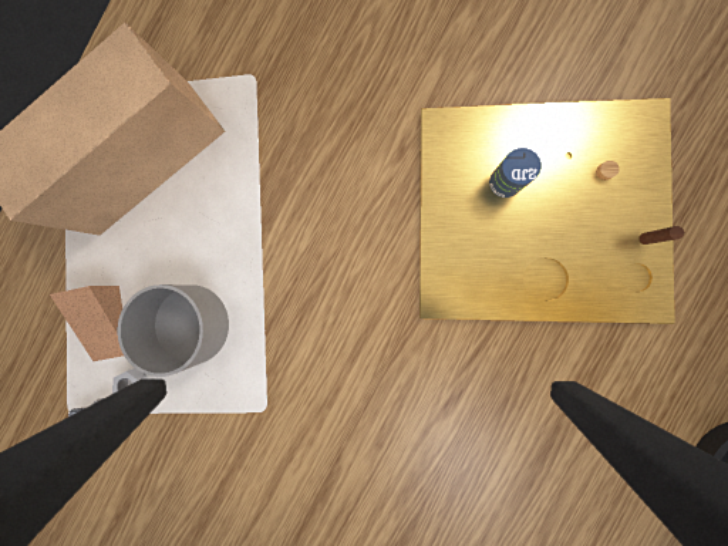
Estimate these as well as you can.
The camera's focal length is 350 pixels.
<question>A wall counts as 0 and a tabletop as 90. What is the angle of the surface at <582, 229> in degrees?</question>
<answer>90</answer>
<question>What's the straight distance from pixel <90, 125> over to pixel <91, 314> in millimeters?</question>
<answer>174</answer>
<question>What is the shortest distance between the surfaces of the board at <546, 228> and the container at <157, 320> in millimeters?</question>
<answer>186</answer>
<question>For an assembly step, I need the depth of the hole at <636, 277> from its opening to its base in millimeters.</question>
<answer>3</answer>
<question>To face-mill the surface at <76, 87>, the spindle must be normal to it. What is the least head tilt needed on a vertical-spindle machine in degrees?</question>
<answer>0</answer>
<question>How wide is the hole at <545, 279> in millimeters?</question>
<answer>38</answer>
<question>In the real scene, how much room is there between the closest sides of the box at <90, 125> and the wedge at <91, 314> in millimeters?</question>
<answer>56</answer>
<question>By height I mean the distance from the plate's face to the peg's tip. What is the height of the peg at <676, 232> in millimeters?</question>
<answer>34</answer>
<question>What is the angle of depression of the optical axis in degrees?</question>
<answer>84</answer>
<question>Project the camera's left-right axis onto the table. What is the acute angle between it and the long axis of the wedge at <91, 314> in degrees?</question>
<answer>79</answer>
